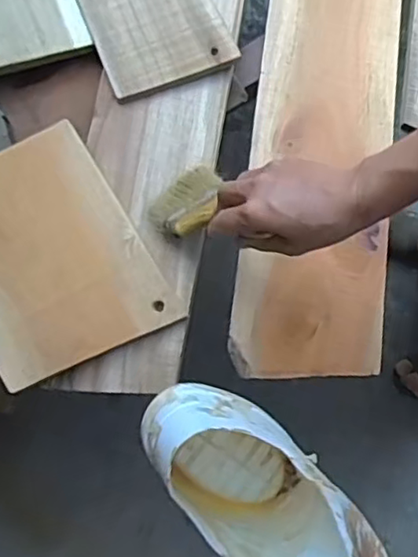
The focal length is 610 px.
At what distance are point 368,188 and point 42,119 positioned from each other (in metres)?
0.427

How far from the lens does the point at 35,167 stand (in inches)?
25.64

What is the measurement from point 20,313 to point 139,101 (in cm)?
25.8

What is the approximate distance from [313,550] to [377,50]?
0.538m

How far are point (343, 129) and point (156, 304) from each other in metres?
0.289

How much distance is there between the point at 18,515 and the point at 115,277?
69.8cm

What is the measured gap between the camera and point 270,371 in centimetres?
64.7

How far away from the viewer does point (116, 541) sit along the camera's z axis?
119.5 centimetres

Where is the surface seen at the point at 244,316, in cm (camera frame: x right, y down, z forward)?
(4.1, 3.8, 66.6)

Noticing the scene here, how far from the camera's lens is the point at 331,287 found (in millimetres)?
657

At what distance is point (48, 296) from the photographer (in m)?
0.633

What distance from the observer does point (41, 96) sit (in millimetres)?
708

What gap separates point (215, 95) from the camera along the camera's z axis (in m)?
0.691

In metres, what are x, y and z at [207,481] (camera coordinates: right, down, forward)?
(0.002, 0.160, 0.514)

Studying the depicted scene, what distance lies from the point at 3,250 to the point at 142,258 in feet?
0.444

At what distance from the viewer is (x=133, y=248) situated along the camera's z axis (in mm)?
642

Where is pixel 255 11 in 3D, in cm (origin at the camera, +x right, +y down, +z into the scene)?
(10.3, -59.3, 128.3)

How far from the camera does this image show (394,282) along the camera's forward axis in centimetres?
118.6
